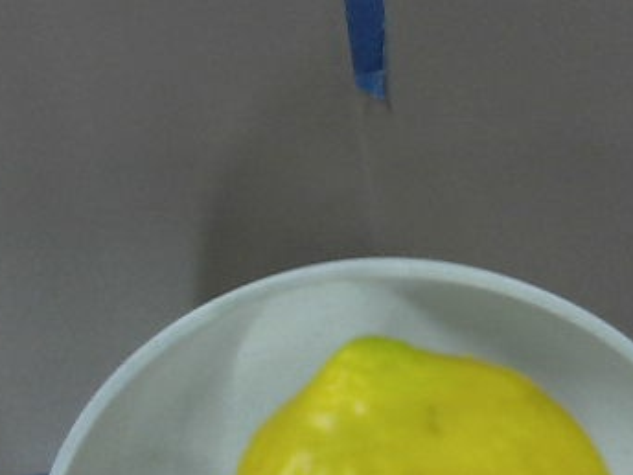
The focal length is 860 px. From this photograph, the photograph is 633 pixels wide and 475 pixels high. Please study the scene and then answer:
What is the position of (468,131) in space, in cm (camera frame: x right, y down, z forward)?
(4.0, -2.8, 22.5)

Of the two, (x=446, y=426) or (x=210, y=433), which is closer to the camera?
(x=446, y=426)

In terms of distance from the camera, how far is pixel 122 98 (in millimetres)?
231

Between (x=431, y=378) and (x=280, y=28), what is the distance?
0.403ft

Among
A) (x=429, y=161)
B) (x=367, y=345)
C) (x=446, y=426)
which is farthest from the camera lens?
(x=429, y=161)

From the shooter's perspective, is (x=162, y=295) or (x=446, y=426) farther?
(x=162, y=295)

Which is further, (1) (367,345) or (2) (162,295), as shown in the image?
(2) (162,295)

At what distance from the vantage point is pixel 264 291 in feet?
0.55

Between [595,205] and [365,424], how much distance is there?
0.13 metres

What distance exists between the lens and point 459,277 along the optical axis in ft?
0.53

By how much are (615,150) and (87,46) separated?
0.14 m

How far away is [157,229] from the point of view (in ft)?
0.78

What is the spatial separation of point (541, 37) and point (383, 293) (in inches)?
3.02

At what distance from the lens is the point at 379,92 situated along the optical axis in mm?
225

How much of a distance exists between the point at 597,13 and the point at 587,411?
0.332 feet

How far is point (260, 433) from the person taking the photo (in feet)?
0.53

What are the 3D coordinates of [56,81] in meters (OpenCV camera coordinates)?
(-0.068, -0.041, 0.231)

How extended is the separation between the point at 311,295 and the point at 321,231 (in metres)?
0.02

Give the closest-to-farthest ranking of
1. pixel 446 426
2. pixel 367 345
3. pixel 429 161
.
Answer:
pixel 446 426 → pixel 367 345 → pixel 429 161

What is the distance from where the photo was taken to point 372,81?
0.736ft

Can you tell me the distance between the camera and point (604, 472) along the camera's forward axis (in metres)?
0.14

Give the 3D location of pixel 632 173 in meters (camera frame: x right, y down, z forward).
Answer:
(0.083, -0.017, 0.223)

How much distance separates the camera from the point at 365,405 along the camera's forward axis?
121 millimetres
